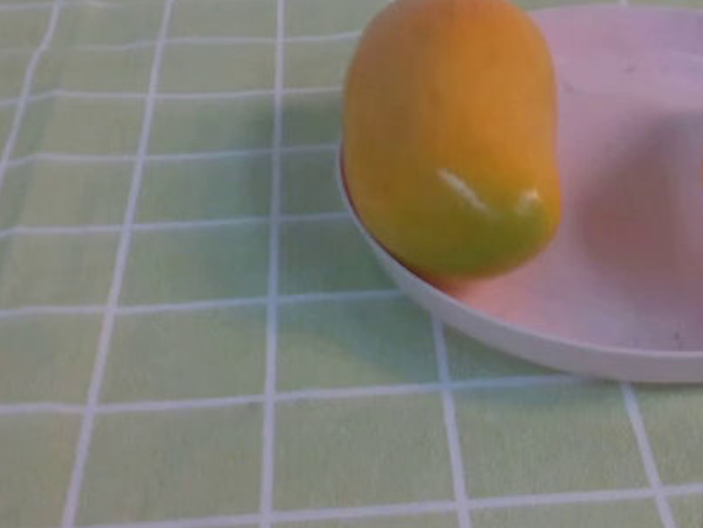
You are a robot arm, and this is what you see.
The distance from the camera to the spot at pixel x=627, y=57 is 408 mm.
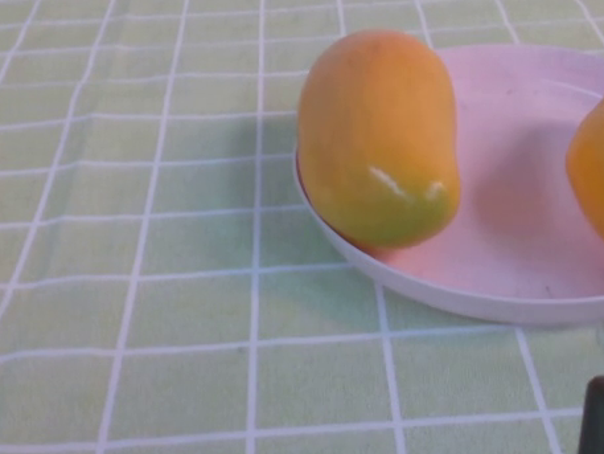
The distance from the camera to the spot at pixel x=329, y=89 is 324 mm.
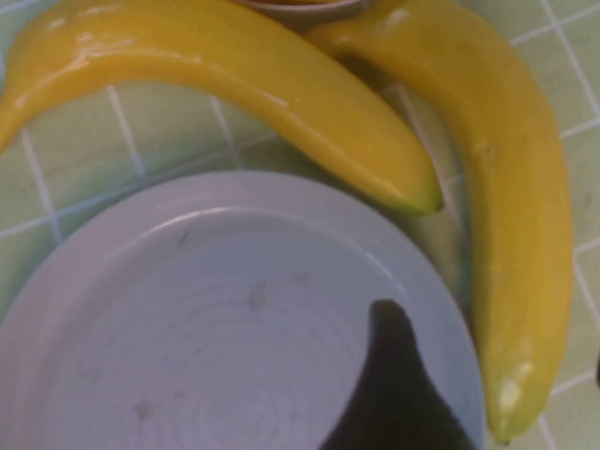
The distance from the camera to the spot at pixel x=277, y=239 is 238 mm.
